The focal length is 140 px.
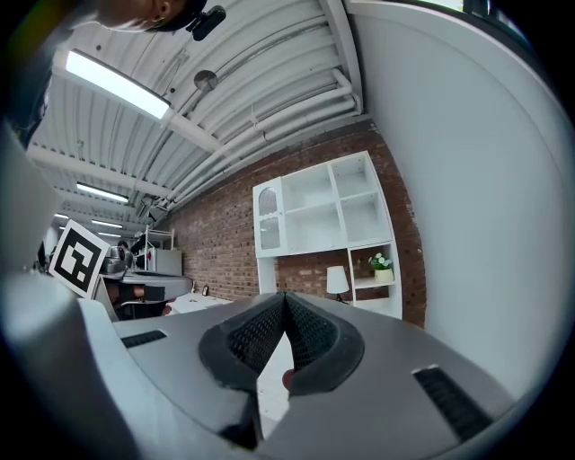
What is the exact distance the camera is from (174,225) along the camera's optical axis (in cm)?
273.9

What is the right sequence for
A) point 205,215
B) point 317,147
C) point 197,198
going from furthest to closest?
1. point 197,198
2. point 205,215
3. point 317,147

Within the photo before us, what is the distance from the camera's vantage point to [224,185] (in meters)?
1.98

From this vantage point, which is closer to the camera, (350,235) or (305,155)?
(350,235)

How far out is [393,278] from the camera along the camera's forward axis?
667mm

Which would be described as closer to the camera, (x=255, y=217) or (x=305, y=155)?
(x=255, y=217)

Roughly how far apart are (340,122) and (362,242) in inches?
54.11

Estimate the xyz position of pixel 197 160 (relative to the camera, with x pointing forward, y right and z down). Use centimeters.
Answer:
(192.2, -152.3, -114.9)

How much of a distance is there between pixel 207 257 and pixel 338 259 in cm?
187.1

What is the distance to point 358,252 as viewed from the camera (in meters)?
1.04

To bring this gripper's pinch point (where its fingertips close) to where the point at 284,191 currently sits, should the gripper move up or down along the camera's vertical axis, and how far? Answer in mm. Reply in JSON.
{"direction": "up", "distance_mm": 354}

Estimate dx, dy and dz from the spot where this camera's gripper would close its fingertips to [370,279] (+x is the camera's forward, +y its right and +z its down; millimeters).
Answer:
(743, 606, 319)

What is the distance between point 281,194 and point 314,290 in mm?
884

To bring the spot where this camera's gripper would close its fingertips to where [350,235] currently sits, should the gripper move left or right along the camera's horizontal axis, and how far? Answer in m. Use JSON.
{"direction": "right", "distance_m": 0.519}

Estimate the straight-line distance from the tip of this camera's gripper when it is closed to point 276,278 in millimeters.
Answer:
1316

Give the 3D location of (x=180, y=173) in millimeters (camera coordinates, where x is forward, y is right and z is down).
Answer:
(2145, -2082, -1057)

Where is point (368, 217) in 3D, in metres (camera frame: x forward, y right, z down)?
(0.985, 0.651, -0.080)

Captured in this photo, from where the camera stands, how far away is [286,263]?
130.8cm

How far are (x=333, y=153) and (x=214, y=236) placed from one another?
6.286ft

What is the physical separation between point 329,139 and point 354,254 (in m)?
1.22

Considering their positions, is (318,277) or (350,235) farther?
(318,277)

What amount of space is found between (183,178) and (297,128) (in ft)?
8.06

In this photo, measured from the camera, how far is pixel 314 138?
1381 mm

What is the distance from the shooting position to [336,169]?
99.8 cm

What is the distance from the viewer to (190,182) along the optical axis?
1986mm

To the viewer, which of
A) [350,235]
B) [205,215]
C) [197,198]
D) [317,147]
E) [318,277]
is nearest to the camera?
[350,235]

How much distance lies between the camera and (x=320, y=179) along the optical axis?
115.2 centimetres
